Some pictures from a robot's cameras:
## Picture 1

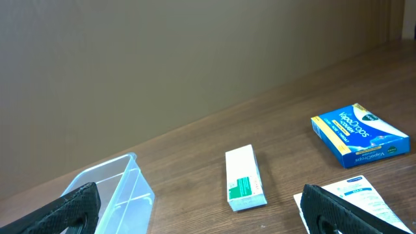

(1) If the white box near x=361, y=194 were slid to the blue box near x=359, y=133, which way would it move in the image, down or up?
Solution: up
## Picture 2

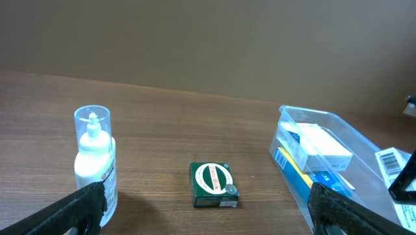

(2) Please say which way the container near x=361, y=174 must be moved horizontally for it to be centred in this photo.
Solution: left
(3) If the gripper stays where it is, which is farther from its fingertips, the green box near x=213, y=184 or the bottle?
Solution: the green box
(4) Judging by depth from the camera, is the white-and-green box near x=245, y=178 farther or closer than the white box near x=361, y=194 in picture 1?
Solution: farther
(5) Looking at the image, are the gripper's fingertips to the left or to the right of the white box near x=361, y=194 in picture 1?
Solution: left
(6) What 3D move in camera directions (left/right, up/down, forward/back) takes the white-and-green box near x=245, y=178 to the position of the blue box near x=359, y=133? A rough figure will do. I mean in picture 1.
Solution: 0.16 m to the right; 0.07 m up; 0.02 m back
